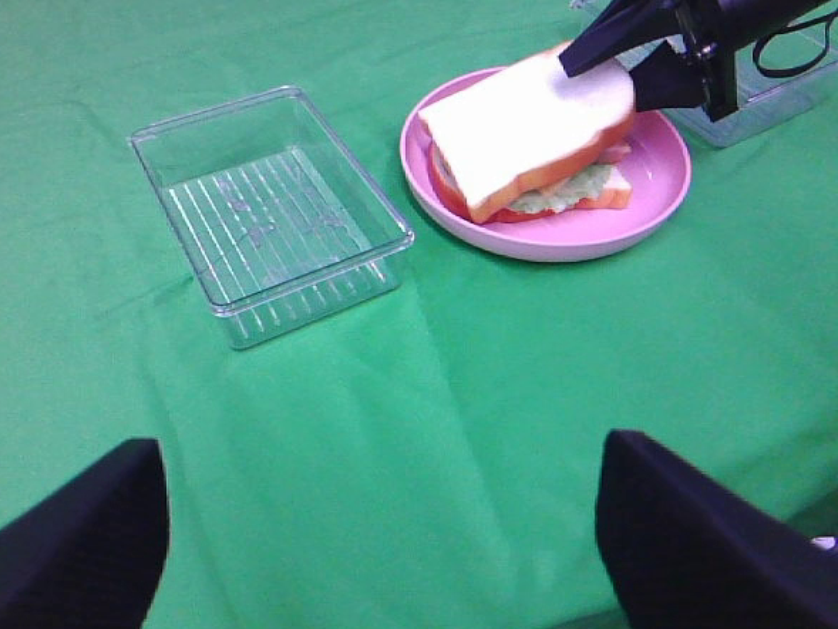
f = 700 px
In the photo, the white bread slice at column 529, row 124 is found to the right of the gripper.
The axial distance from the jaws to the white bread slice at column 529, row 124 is 39 centimeters.
